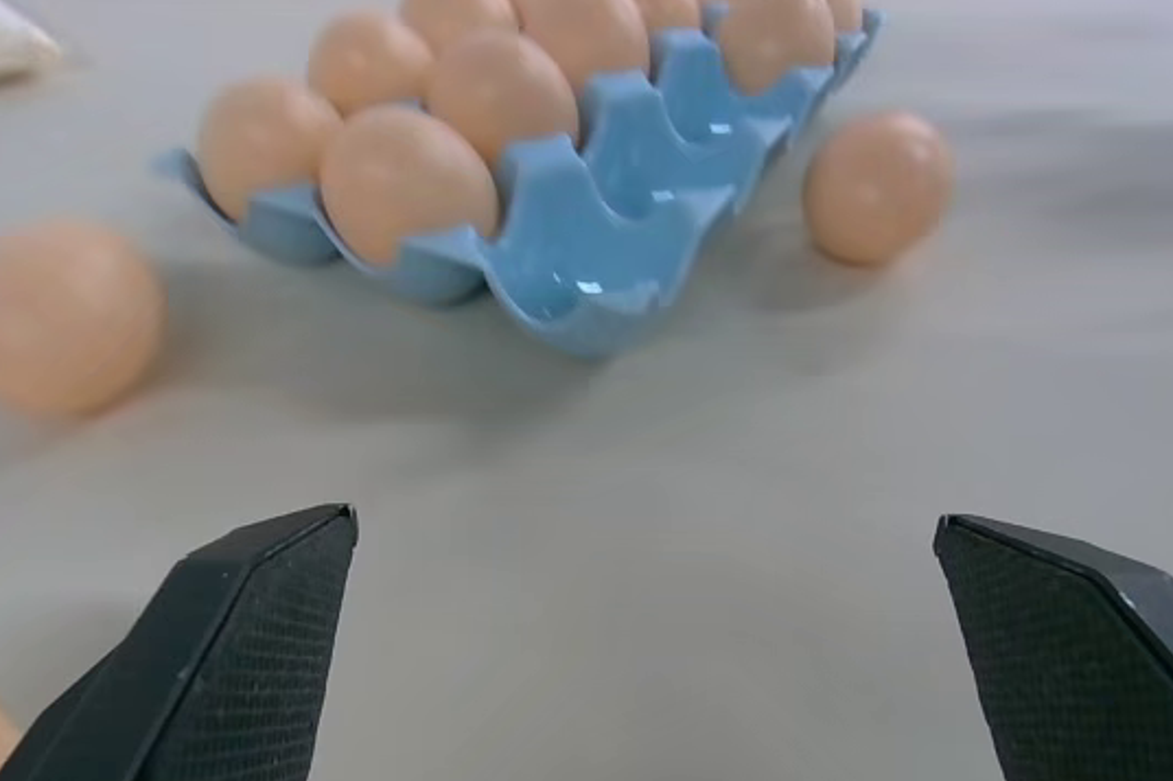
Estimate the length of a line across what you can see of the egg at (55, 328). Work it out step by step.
Real span: about 4.2 cm
Edges: (55, 222), (55, 416)
Apparent span = 416 - 222 = 194 px
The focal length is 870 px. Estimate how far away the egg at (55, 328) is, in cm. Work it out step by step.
Depth = focal length * real span / apparent span = 870 * 4.2 / 194 = 18.8 cm
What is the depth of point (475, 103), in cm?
22.7
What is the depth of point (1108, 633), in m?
0.071
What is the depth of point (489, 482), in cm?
17.8
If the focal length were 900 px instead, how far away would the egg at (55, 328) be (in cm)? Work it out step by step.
Depth = focal length * real span / apparent span = 900 * 4.2 / 194 = 19.5 cm
